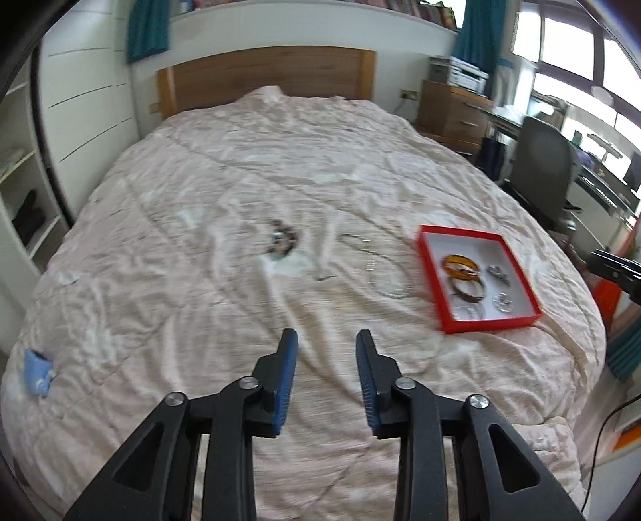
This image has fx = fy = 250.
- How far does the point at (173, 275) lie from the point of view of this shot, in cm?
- about 34.9 centimeters
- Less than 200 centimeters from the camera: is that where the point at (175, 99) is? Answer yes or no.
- yes
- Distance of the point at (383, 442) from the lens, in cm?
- about 21.9 centimeters
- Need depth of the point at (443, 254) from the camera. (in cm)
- about 42.7 centimeters
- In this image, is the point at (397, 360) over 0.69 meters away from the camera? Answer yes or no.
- no
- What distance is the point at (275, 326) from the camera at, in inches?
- about 12.1 inches
